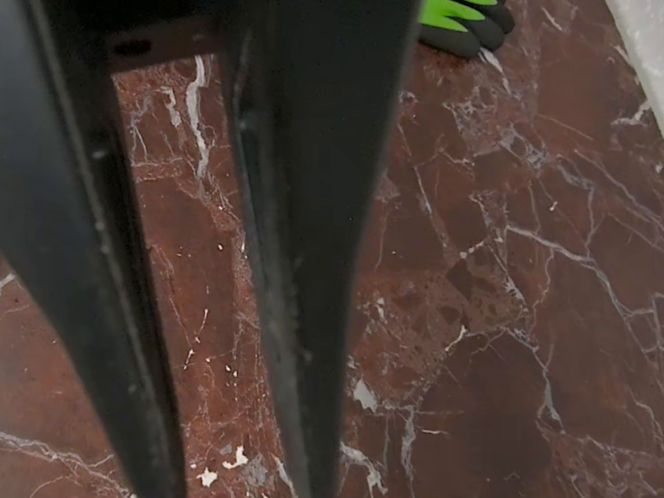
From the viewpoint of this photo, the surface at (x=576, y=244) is 550 millimeters away.
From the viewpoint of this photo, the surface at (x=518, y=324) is 490 millimeters away.
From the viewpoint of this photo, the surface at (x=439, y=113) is 554 millimeters away.
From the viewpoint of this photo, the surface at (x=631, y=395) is 506 millimeters away.
